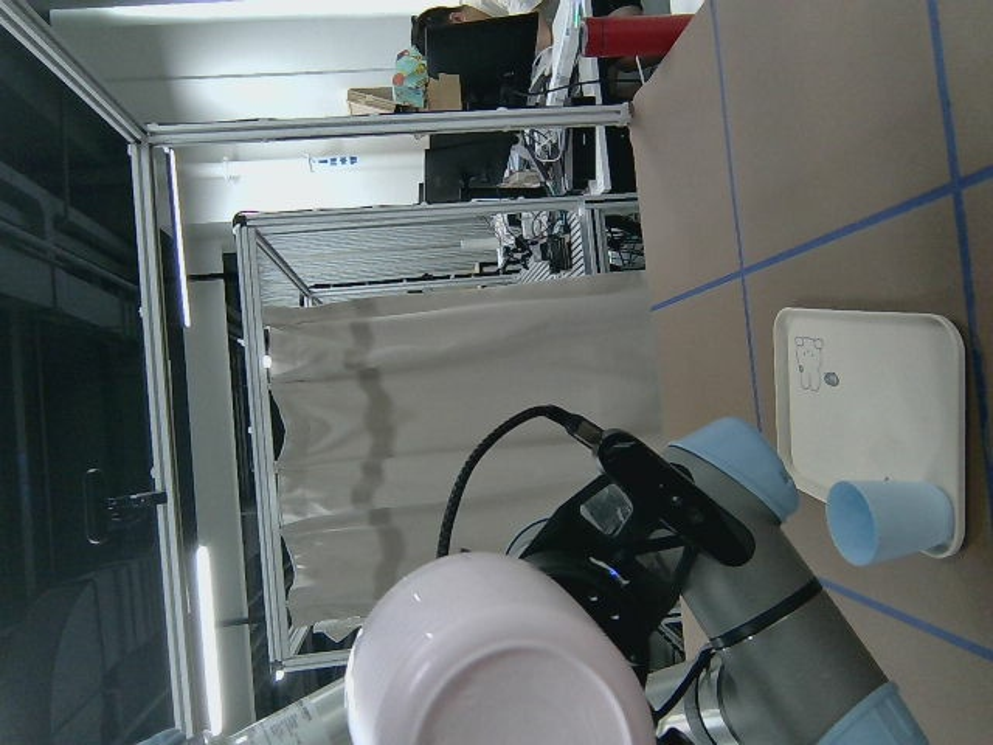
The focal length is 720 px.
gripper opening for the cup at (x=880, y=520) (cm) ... 6.7
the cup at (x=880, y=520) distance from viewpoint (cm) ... 61.5
